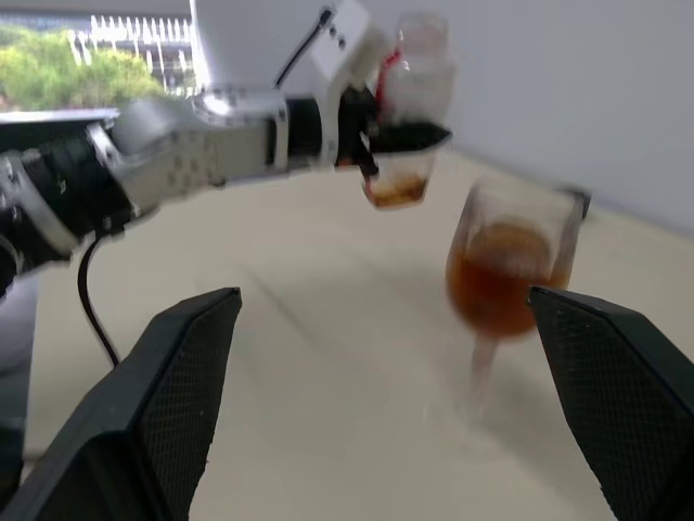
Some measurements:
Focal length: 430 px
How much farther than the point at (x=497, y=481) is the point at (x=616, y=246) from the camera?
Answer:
0.278m
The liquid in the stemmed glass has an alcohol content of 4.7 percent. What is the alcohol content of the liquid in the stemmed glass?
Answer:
The liquid in the stemmed glass has an alcohol content of 4.7 percent.
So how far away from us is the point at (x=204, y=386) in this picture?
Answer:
0.077m
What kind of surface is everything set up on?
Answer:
It is a smooth, plain, cream-coloured tabletop next to a pale wall.
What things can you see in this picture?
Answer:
I can see a robot arm holding a clear bottle, a stemmed glass with amber-brown liquid, a pale table, two dark gripper fingers, a cable and a window.
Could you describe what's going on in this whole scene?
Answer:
A silver and black robot arm reaches in from the left, holding up a clear container with a little brownish liquid in it. A stemmed glass partly filled with amber-brown liquid stands on the right, and two dark gripper fingers frame the bottom of the view. Greenery shows through a window at the upper left.
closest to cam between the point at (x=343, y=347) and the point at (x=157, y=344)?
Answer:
The point at (x=157, y=344)
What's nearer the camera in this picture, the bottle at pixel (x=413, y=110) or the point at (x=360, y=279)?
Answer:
The bottle at pixel (x=413, y=110)
